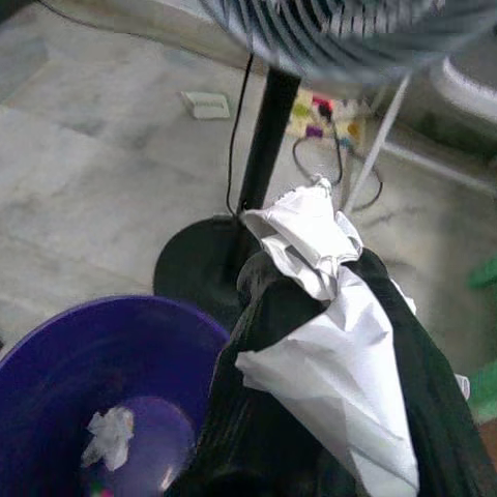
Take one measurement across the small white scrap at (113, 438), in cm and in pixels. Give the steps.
Real span ~ 5.0 cm
Endpoints: (93, 435), (128, 441)
Apparent span = sqrt((128 - 93)**2 + (441 - 435)**2) = 36 px
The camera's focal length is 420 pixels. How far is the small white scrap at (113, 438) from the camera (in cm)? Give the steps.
Depth = focal length * real span / apparent span = 420 * 5.0 / 36 = 58.3 cm
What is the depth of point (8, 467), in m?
0.414
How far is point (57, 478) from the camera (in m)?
0.515
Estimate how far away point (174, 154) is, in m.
0.951
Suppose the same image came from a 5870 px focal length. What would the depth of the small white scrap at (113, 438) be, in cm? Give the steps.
Depth = focal length * real span / apparent span = 5870 * 5.0 / 36 = 815.3 cm
